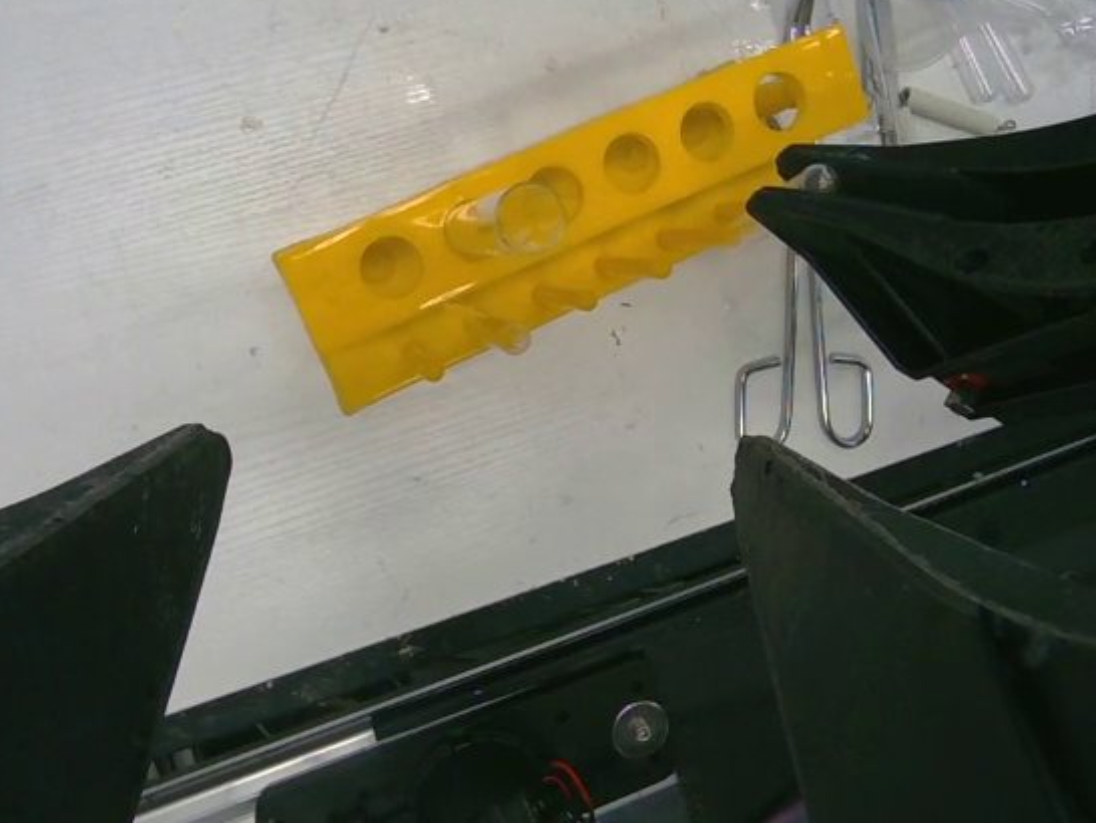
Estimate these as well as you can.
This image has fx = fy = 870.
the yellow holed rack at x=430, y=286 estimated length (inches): 8.9
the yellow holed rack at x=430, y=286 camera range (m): 0.308
